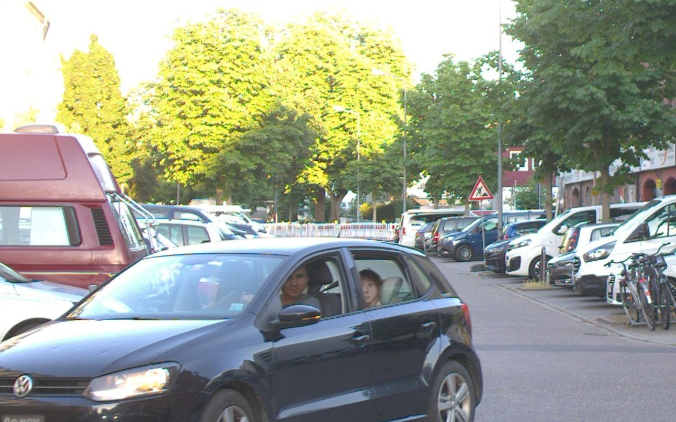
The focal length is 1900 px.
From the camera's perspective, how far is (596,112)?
44.6 metres

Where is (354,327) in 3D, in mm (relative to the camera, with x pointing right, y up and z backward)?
(99, -694, -11415)

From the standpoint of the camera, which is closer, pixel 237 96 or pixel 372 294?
pixel 372 294

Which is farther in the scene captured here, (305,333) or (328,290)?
(328,290)

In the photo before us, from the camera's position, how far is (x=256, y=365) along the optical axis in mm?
10526

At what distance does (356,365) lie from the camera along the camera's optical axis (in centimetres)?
1130

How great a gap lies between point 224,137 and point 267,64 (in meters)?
4.14

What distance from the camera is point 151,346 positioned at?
34.1ft

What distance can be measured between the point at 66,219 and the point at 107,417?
9.93 meters

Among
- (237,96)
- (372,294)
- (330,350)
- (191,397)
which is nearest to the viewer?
(191,397)

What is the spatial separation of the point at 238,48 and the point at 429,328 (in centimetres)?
6481

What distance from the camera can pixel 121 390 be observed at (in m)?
10.4

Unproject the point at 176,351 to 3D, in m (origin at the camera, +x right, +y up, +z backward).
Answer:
(-0.88, -0.76, -10.44)

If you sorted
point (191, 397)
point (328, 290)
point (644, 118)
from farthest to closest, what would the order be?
point (644, 118) > point (328, 290) > point (191, 397)

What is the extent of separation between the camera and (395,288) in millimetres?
12546

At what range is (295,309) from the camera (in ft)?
36.3

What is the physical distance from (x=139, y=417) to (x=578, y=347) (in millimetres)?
13060

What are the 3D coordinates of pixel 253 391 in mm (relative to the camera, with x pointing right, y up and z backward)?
(-471, -1002, -10608)

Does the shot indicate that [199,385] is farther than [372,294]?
No

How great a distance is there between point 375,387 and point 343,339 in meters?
0.36

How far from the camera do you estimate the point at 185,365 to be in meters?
10.3

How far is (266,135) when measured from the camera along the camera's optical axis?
245 ft

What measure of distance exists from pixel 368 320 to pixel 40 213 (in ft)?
34.4
